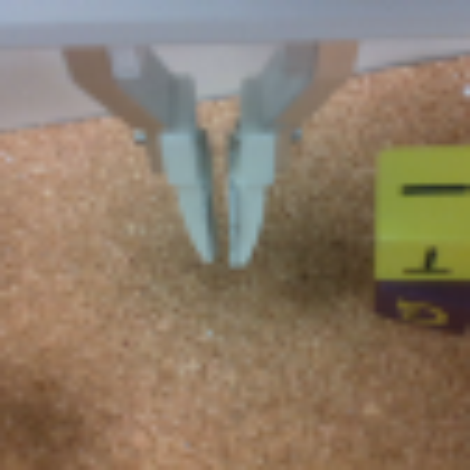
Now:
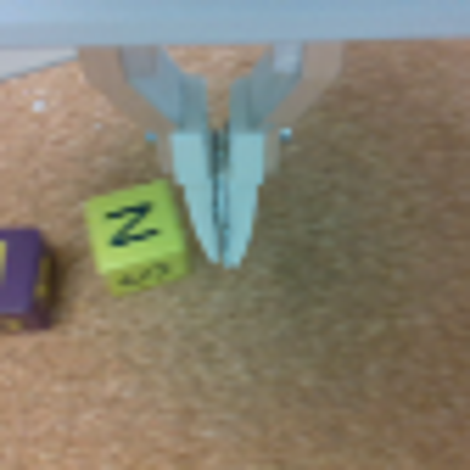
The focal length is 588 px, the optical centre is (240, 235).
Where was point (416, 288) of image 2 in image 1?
out of view
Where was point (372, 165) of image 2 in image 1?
out of view
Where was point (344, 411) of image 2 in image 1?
out of view
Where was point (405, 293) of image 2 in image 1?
out of view
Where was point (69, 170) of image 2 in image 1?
out of view
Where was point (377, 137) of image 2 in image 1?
out of view
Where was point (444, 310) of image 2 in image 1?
out of view
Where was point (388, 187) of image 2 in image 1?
out of view
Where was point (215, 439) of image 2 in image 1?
out of view
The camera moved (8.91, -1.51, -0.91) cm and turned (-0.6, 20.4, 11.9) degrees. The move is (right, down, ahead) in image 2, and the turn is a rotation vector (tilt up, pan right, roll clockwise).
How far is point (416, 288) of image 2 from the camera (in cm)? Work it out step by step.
Same point in image 1: out of view, so can't triangulate
Depth: about 26.9 cm
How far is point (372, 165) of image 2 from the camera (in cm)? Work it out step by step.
Same point in image 1: out of view, so can't triangulate
Depth: about 29.3 cm
